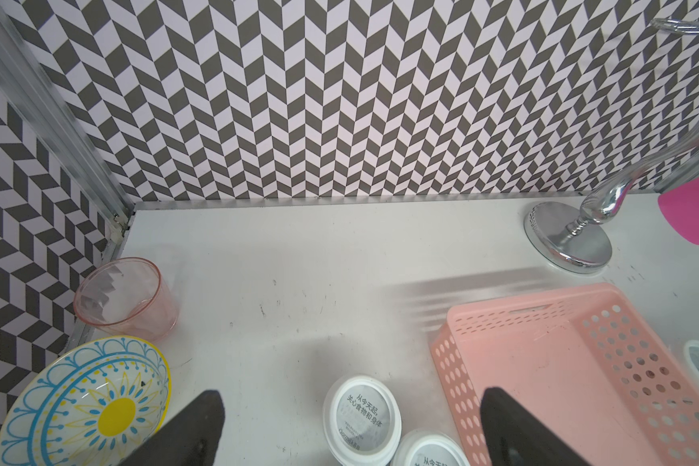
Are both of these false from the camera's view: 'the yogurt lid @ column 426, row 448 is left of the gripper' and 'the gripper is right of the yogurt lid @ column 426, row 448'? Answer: yes
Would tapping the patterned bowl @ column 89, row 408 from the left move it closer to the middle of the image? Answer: yes
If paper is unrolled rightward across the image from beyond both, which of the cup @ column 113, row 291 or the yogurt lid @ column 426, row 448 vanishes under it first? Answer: the cup
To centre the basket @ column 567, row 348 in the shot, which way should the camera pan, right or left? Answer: right
